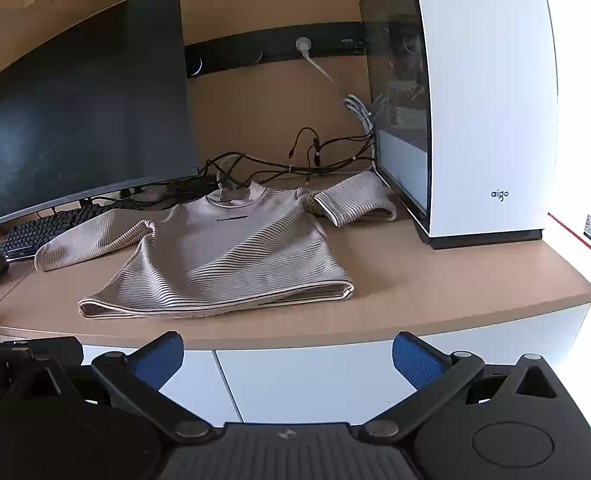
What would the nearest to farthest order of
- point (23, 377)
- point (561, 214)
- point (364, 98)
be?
point (23, 377), point (561, 214), point (364, 98)

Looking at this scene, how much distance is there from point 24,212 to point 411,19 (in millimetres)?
891

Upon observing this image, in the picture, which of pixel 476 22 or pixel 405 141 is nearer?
pixel 476 22

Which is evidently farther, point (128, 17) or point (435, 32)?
point (128, 17)

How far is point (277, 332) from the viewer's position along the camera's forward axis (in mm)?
311

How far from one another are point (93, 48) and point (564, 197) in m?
0.866

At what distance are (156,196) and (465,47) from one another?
726 millimetres

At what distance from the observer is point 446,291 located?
1.091ft

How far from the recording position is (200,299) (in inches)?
13.80

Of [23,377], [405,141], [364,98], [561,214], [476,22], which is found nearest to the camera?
[23,377]

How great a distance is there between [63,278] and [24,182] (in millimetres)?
367

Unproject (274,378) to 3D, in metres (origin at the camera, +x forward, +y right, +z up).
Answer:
(0.333, -0.022, -0.147)

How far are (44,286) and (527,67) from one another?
0.799m

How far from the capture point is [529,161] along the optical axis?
0.351 m

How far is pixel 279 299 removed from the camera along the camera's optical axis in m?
0.347

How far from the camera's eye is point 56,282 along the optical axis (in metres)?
0.451

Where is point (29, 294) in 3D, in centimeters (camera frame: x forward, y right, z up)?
(42.2, -45.1, -8.7)

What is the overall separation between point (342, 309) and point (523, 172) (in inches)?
11.98

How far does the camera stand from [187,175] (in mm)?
584

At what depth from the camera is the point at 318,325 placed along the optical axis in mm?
313

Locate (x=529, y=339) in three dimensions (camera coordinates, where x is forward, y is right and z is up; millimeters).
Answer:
(297, 270, -109)

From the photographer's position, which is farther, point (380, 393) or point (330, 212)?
point (330, 212)

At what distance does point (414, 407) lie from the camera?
2.43 inches
